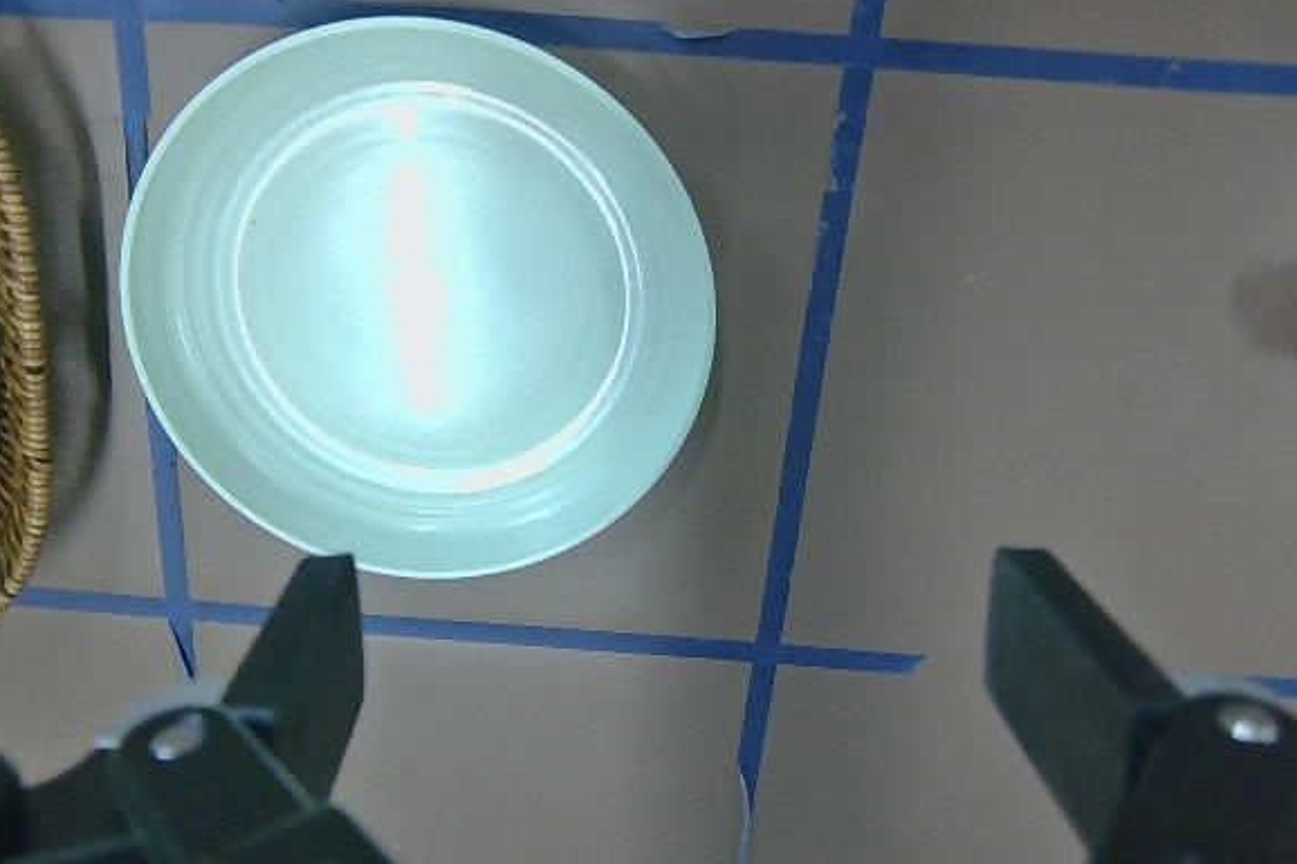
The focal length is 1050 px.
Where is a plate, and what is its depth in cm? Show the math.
Location: (416, 279)
Endpoints: (122, 297), (712, 297)
Span in the image = 712 - 122 = 590 px
Real span ≈ 19.5 cm
Depth = focal length · real span / span in the image = 1050 · 19.5 / 590 = 34.7 cm
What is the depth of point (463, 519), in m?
0.39
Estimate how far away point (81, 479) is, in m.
0.40
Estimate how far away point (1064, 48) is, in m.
0.33
